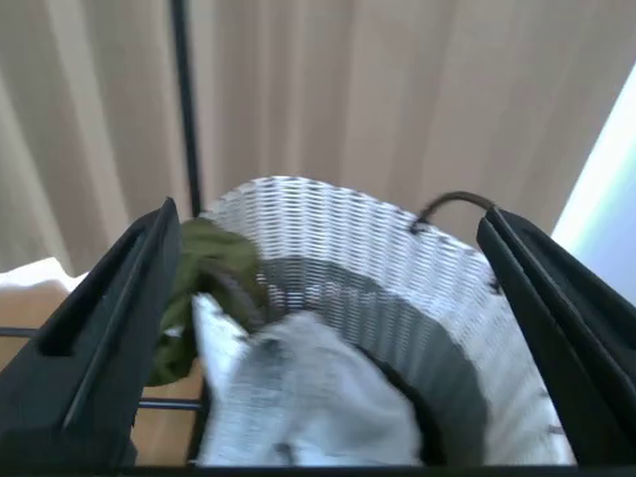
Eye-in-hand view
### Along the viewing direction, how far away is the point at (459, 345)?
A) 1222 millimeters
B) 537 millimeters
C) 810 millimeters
B

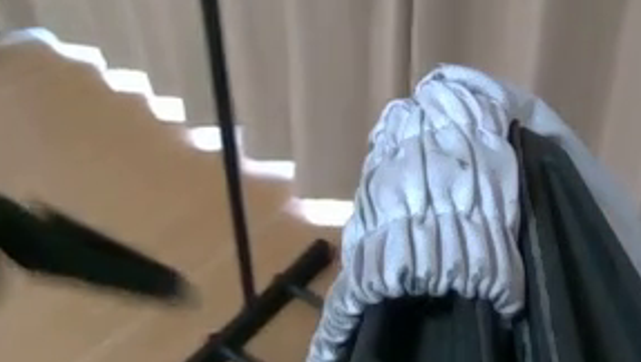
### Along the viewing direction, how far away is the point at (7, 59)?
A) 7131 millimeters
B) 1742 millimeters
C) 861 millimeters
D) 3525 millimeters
B

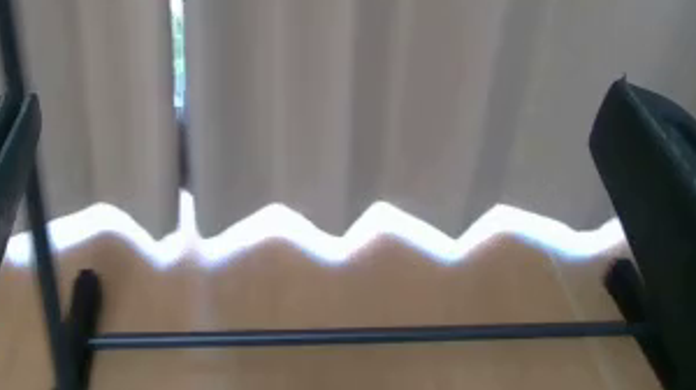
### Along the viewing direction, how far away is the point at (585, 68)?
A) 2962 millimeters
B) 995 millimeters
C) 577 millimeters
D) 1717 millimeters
B

